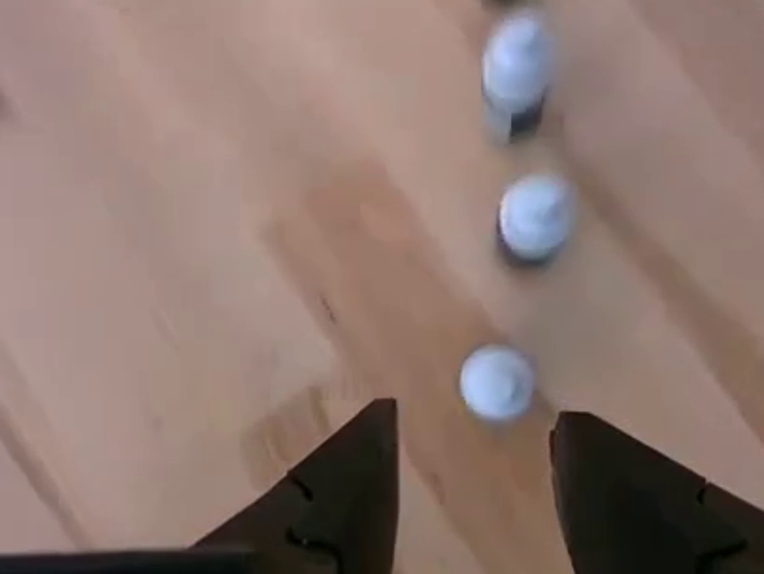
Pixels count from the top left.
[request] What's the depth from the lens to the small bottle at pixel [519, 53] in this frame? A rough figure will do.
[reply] 14 cm
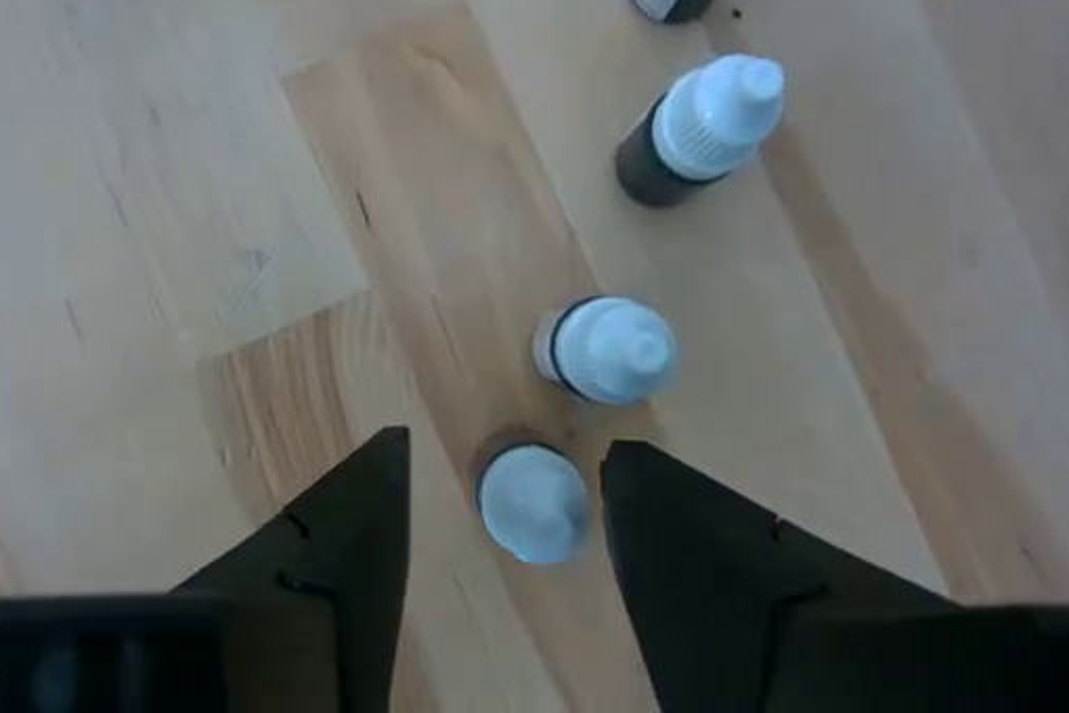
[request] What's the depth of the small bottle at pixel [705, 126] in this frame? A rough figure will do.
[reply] 11 cm
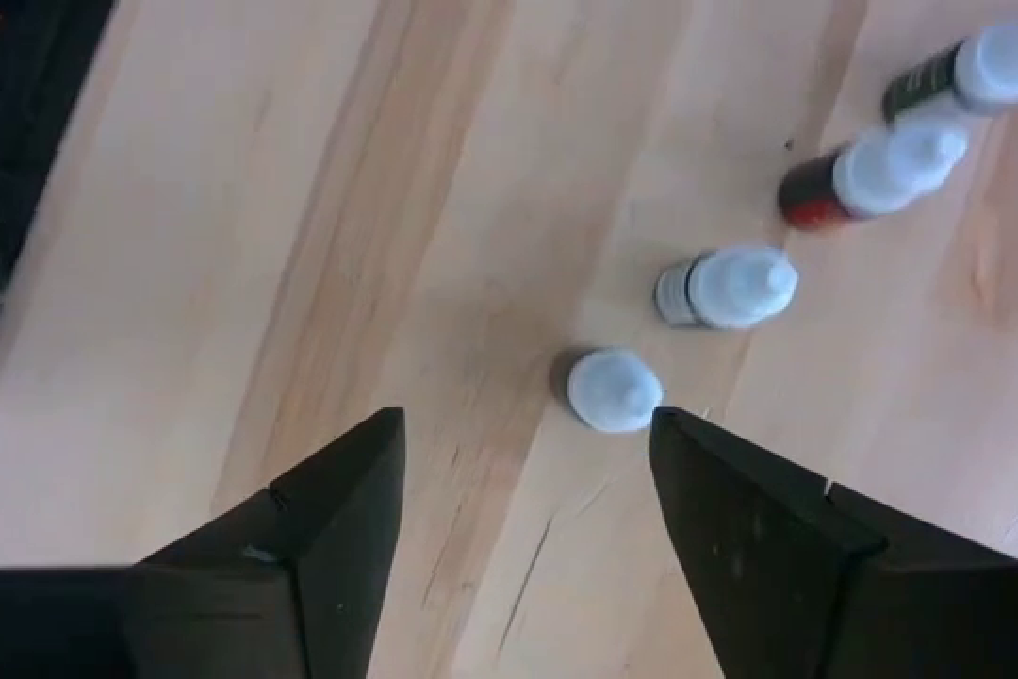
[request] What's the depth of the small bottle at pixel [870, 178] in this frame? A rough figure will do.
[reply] 13 cm
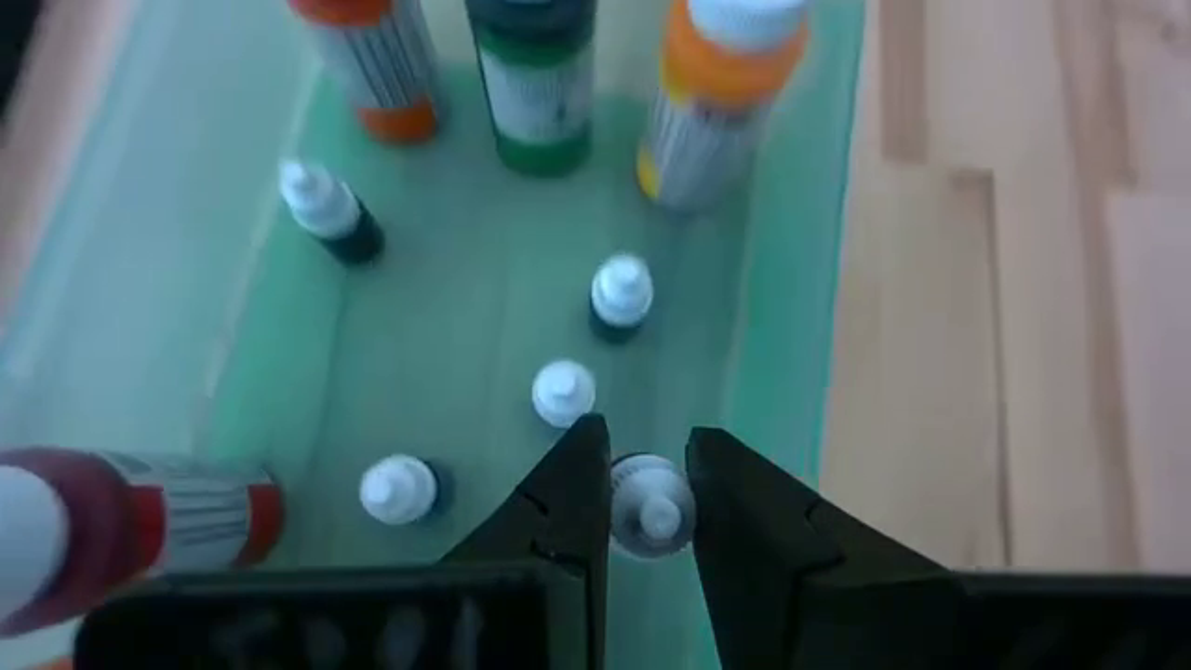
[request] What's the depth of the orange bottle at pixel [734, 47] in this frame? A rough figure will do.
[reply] 14 cm
